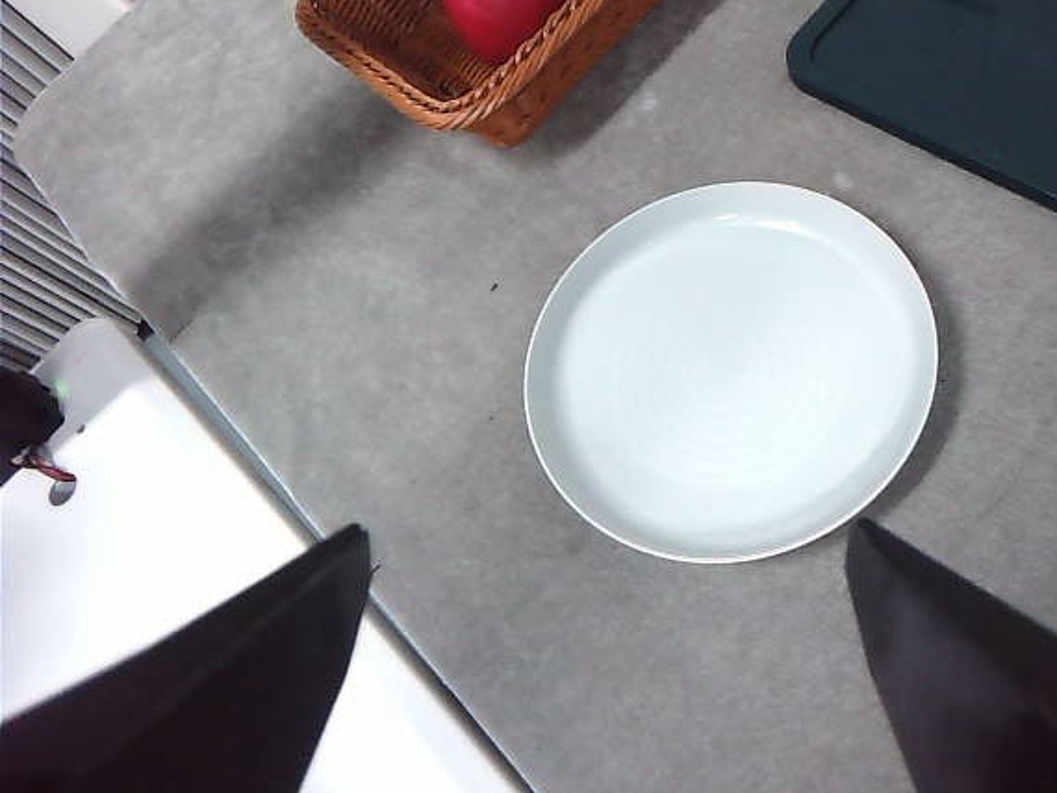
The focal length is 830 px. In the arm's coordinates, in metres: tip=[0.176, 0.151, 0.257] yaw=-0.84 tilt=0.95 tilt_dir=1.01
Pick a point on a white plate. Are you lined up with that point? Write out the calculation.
White plate: pixel (729, 369)
Where the gripper would land, going straight down: (824, 728)
Offset right in the image ≈ -0.023 m
Offset up in the image ≈ 0.150 m
Image right, in the arm's axes = (cos(yaw), sin(yaw)) = (cos(-0.84), sin(-0.84)) = (0.667, -0.745)
Image up, in the arm's axes = (-sin(yaw), cos(yaw)) = (0.745, 0.667)
Move = offset right × image right + offset up × image up = -0.023 × (0.667, -0.745) + 0.150 × (0.745, 0.667) = (0.096, 0.117) m
Target = tip + move = (0.176, 0.151) + (0.096, 0.117) = (0.272, 0.268) m
Length of the move = √(0.096² + 0.117²) = 0.151 m
Lined up (within 0.02 m)? 0.151 ≥ 0.02, so no
